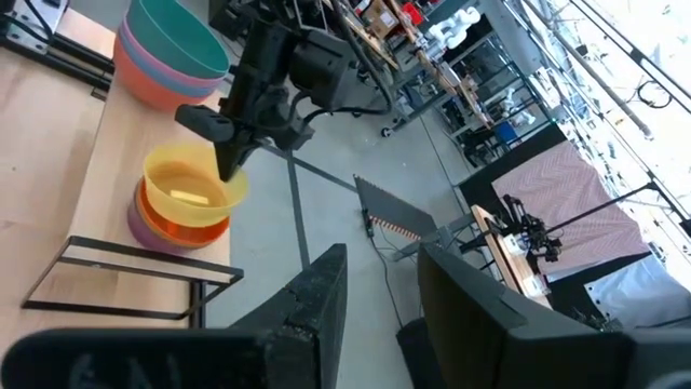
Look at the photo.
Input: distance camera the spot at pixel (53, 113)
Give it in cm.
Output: Depth: 57.8 centimetres.
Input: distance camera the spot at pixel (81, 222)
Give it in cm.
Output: Depth: 39.5 centimetres.
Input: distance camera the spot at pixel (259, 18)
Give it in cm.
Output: Depth: 37.3 centimetres.
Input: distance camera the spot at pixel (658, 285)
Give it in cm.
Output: Depth: 352.5 centimetres.
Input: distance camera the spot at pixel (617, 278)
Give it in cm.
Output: Depth: 373.6 centimetres.
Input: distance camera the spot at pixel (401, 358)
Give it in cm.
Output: Depth: 228.1 centimetres.
